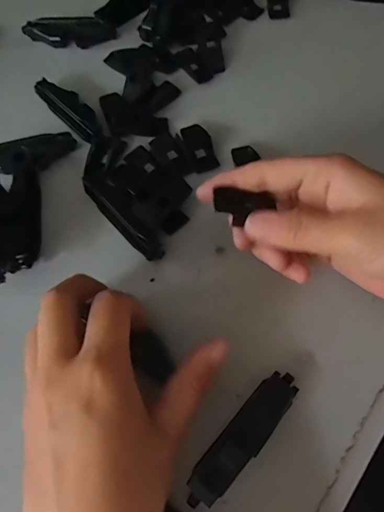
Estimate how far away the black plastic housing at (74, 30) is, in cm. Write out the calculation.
Opposite edges: (23, 33), (117, 31)
Actual span ≈ 8.1 cm
Apparent span = √((117 - 23)² + (33 - 31)²) = 94 px
Focal length ≈ 400 px
Depth = focal length · actual span / apparent span = 400 · 8.1 / 94 = 34.5 cm
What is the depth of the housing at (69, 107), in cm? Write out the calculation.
Opposite edges: (41, 79), (98, 136)
Actual span ≈ 6.3 cm
Apparent span = √((98 - 41)² + (136 - 79)²) = 81 px
Depth = focal length · actual span / apparent span = 400 · 6.3 / 81 = 31.1 cm
